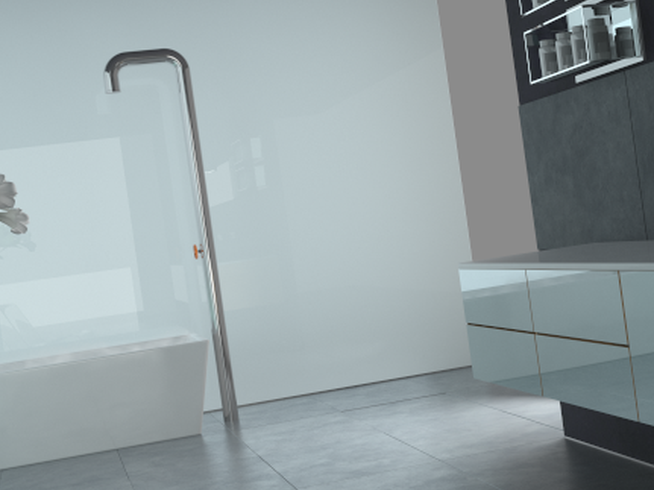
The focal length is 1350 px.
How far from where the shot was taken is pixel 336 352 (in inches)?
436

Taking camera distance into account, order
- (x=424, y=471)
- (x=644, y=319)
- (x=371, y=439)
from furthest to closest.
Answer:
(x=371, y=439) → (x=424, y=471) → (x=644, y=319)

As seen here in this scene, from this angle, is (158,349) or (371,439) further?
(158,349)

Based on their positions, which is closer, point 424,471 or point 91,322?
point 424,471

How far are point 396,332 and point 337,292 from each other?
607mm

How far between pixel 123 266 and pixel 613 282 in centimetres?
664

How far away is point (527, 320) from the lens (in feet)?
18.2

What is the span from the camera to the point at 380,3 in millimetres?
11187

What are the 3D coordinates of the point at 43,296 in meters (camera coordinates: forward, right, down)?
(10.62, -2.17, 0.40)

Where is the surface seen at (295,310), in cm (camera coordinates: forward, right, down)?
(1102, -25, 53)

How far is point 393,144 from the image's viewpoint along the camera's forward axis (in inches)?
441

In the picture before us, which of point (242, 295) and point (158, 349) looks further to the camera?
point (242, 295)

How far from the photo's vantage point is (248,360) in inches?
430

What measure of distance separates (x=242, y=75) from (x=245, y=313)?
6.30 feet

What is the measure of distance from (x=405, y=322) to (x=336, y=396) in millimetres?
974

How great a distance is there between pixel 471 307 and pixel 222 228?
488 cm

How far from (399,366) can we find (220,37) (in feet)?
10.0

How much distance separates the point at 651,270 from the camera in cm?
432

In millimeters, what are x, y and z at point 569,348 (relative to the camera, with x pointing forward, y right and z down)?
(5130, 935, 398)

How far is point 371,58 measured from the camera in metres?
11.2

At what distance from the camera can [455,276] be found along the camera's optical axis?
11297 mm

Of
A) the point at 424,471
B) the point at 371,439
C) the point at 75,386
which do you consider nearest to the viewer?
the point at 424,471

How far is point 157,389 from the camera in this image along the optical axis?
9.61 meters
